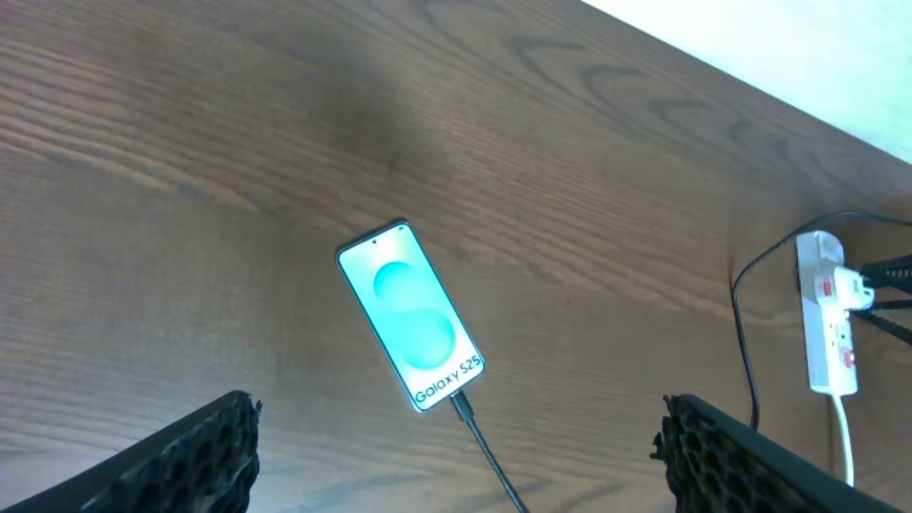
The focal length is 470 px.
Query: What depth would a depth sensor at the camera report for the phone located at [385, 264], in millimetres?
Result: ~383 mm.
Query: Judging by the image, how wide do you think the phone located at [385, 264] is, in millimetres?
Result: ~68 mm.
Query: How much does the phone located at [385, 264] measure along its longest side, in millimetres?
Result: ~148 mm.
